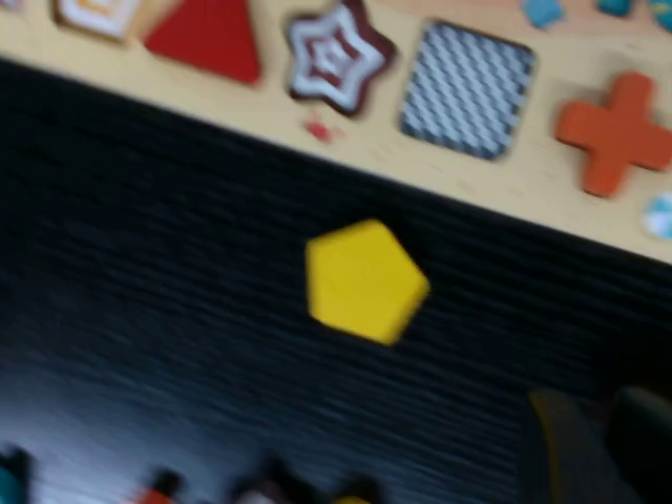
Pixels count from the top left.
Cutting a strip off one side of this photo to lose the checkered square hollow at column 469, row 88 but keep the star hollow at column 338, row 55, which side should I cut, right or left?
A) right B) left

A

If the left and right halves of the photo were swapped, would the checkered square hollow at column 469, row 88 end up in the left half?
A) yes B) no

A

